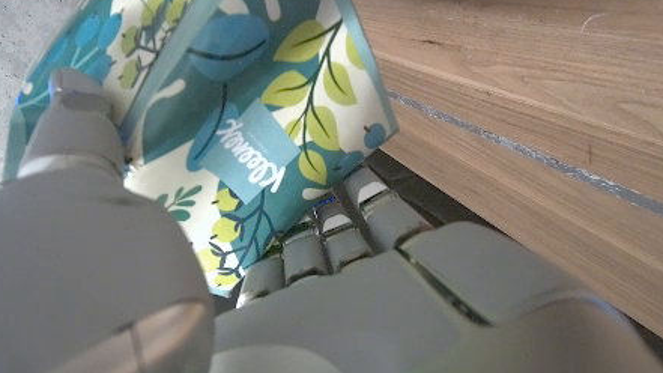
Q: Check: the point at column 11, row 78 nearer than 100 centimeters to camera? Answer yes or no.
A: yes
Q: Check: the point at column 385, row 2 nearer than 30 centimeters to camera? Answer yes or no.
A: no
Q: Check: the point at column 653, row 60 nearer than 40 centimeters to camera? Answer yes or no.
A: yes
